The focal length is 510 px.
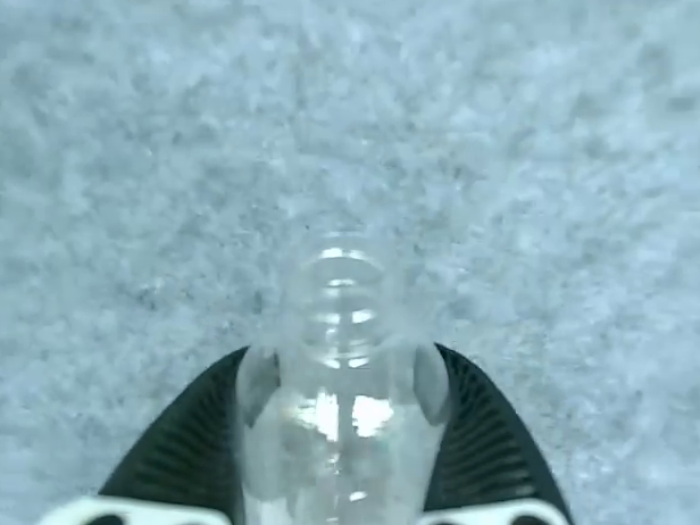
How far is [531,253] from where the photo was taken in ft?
0.380

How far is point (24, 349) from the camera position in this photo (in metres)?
0.145

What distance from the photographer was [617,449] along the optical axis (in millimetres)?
143

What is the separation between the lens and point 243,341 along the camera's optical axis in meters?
0.136

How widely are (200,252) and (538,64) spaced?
0.084 m

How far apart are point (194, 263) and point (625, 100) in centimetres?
10.0

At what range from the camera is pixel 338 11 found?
0.310ft

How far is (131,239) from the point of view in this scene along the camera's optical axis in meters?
0.124

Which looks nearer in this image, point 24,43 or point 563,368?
point 24,43

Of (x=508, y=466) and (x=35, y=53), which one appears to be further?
(x=35, y=53)

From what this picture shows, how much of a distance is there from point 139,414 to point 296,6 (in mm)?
121

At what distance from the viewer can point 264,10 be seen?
0.313 feet

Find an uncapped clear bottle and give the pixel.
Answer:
[338, 299]

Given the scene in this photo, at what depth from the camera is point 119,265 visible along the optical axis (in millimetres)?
128

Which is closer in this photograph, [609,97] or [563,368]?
[609,97]

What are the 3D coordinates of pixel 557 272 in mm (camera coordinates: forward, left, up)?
(117, -48, -2)

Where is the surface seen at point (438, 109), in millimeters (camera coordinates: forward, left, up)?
(102, -18, 30)
